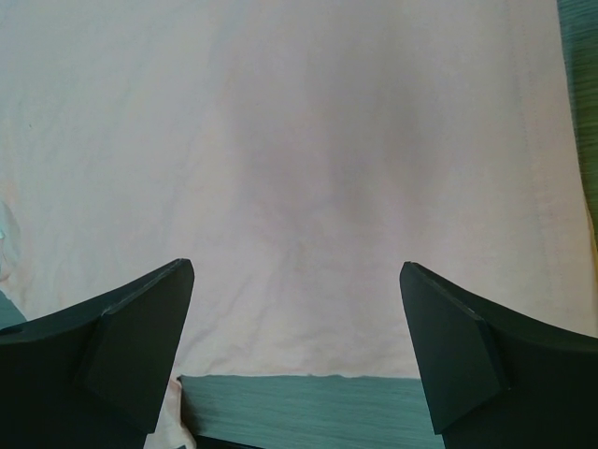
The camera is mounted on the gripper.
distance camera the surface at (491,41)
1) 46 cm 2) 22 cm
2

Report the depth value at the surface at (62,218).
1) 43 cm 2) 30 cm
1

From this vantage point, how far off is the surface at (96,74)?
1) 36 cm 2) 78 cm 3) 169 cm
1

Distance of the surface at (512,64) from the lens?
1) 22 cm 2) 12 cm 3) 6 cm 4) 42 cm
1

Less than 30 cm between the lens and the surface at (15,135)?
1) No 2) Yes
1

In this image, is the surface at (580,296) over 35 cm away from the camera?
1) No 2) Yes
1

